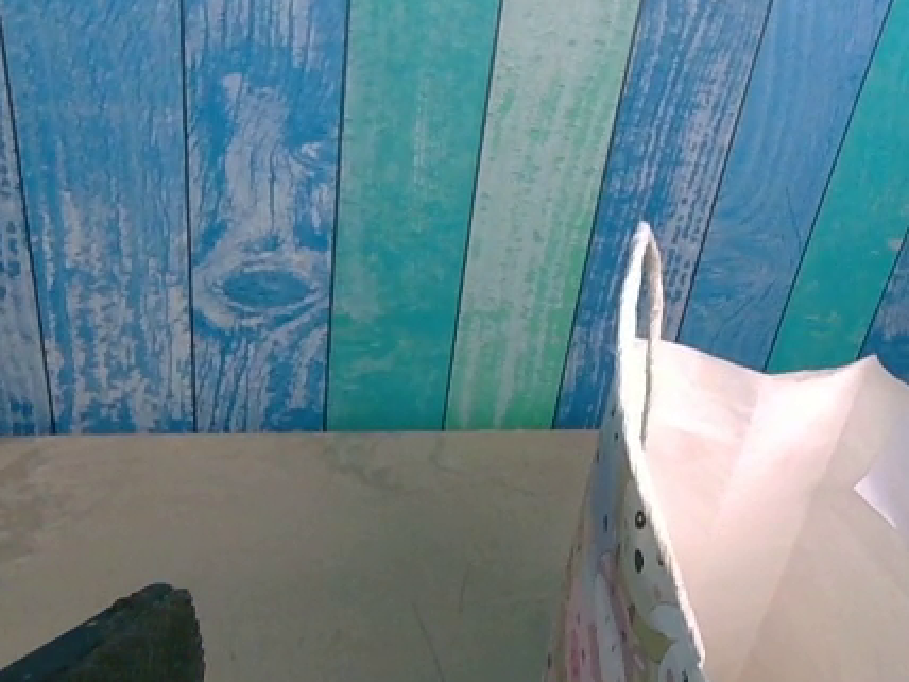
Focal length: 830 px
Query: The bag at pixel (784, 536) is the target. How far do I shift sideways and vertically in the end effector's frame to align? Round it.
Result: 0.09 m to the right, 0.17 m down.
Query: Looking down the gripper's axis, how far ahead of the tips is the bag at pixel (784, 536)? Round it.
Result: 0.22 m.
